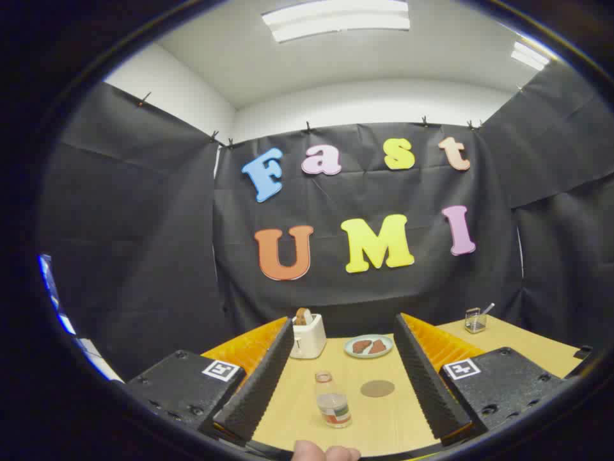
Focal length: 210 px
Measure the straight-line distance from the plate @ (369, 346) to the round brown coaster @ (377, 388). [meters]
approximately 0.295 meters
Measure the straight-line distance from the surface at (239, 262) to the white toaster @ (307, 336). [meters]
approximately 0.619 meters
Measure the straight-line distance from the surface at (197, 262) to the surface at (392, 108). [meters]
approximately 2.113 meters
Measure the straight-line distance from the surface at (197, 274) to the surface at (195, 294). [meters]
approximately 0.117 meters
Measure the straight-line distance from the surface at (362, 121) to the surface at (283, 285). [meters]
approximately 1.342 meters
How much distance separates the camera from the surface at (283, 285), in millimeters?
approximately 1027 millimeters
